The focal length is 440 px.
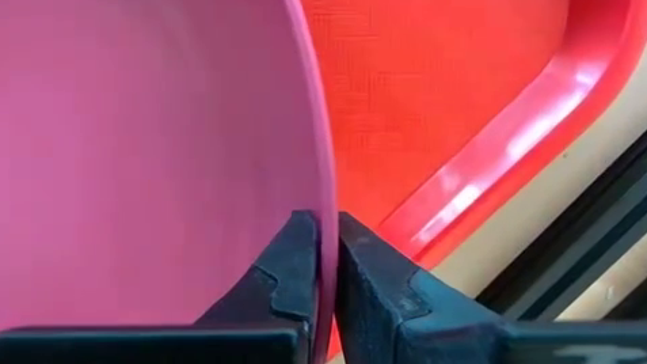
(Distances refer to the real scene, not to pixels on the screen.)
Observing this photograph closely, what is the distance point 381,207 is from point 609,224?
0.105m

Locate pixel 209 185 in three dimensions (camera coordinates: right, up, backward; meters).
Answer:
(-0.032, -0.001, -0.122)

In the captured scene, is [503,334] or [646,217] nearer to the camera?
[503,334]

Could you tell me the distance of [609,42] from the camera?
0.182 m

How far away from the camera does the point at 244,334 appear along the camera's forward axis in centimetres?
3.4

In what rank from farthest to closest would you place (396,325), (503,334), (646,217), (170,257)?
(646,217) > (170,257) > (396,325) > (503,334)

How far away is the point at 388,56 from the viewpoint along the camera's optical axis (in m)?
0.187

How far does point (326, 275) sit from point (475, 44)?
14.2 centimetres

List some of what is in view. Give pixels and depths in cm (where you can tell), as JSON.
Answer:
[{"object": "plate", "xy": [61, 150]}, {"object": "tray", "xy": [468, 42], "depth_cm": 18.8}]

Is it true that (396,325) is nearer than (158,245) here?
Yes

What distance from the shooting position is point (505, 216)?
214 mm

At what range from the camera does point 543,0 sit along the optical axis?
0.617ft

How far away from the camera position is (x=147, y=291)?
0.435 feet

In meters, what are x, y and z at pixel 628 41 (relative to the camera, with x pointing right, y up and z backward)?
(0.119, 0.055, -0.179)

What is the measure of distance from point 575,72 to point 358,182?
100mm

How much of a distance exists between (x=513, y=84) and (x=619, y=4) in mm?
47

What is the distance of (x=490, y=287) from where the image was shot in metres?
0.220

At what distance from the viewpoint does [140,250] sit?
13.3 cm
